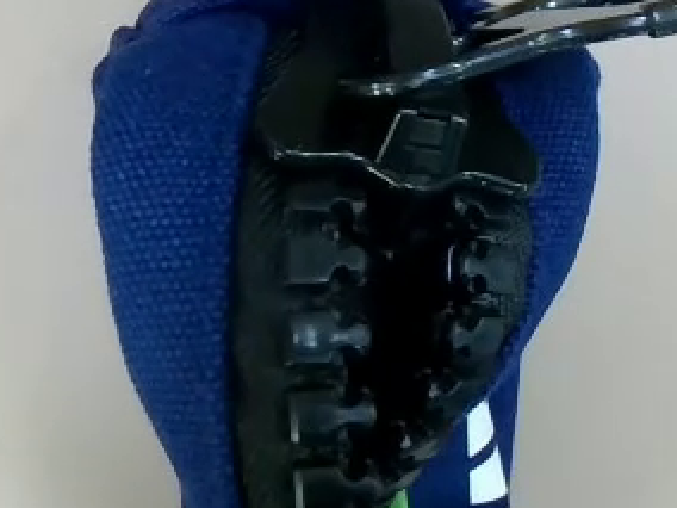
distance camera to the surface at (89,337) (metres): 0.20
the surface at (206,151) distance from lens (metres): 0.09
the surface at (611,482) depth value (metres): 0.21
depth of the surface at (604,84) (metres): 0.18
depth at the surface at (237,282) (metres): 0.09
